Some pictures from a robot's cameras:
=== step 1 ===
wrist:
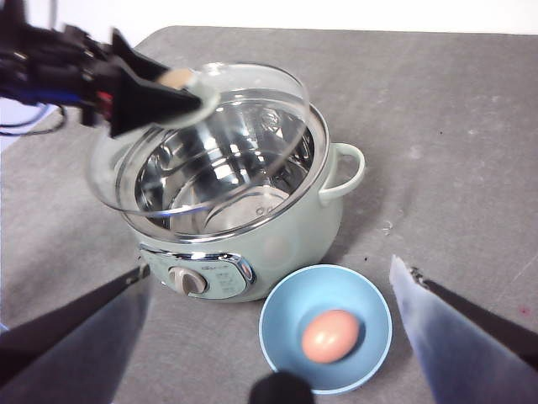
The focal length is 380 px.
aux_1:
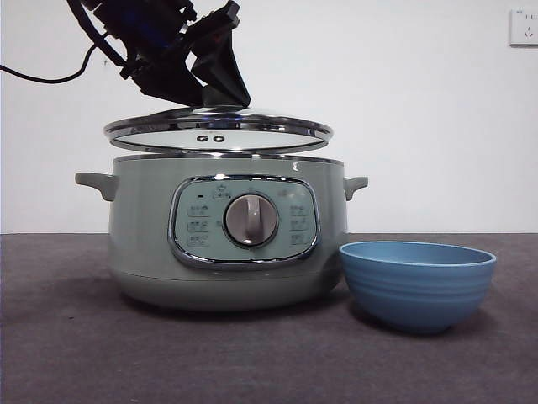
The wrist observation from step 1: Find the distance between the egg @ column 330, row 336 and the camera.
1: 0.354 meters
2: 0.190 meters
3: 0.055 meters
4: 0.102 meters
1: 0.354 meters
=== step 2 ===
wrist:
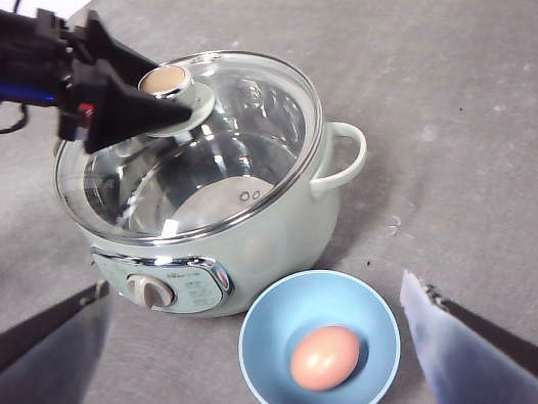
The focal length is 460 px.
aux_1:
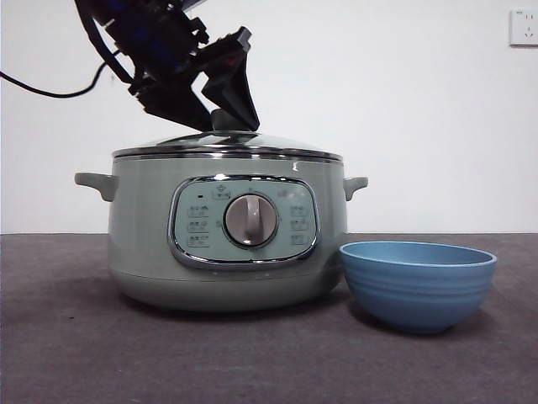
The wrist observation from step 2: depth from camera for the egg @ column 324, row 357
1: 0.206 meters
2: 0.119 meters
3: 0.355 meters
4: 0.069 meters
3: 0.355 meters
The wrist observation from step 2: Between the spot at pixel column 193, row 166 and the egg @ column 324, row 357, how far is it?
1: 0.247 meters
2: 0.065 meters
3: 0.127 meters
1: 0.247 meters
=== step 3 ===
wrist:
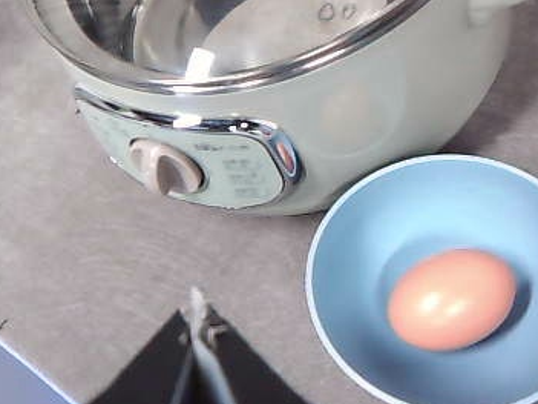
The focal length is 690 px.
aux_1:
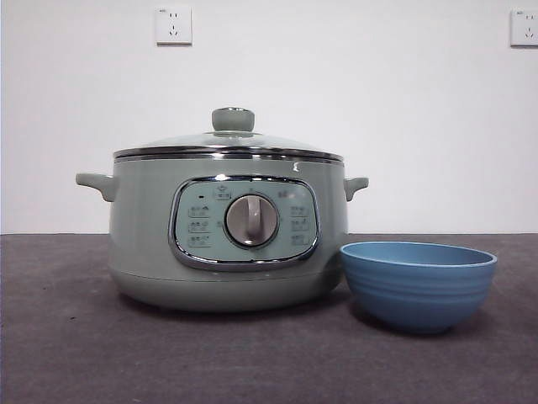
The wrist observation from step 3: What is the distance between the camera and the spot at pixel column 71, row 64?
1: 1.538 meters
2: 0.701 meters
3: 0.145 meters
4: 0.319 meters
4: 0.319 meters
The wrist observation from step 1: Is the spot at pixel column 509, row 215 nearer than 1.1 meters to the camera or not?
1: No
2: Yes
2: Yes
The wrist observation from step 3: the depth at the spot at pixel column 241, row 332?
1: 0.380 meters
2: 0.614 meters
1: 0.380 meters
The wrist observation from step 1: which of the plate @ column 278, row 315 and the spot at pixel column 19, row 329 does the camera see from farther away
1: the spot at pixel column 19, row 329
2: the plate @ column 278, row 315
2: the plate @ column 278, row 315
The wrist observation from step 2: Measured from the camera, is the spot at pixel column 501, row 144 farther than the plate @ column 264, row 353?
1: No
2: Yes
2: Yes
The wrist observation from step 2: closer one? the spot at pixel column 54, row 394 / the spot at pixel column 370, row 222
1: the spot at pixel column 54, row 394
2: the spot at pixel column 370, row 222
1: the spot at pixel column 54, row 394
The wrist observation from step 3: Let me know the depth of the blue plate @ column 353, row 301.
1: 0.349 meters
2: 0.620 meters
1: 0.349 meters
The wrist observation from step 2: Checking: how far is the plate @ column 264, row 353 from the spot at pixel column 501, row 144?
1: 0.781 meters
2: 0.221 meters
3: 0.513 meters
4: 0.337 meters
4: 0.337 meters
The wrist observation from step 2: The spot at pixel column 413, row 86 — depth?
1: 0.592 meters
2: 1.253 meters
1: 0.592 meters
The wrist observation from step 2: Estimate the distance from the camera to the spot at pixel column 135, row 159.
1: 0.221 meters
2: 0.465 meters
2: 0.465 meters
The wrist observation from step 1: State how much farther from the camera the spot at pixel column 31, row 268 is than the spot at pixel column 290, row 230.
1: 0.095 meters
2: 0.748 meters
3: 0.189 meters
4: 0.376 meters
3: 0.189 meters
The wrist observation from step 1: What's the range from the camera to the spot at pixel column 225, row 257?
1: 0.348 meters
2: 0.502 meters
1: 0.348 meters
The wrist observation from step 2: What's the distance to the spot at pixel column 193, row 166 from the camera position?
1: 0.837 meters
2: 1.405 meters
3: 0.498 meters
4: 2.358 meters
3: 0.498 meters
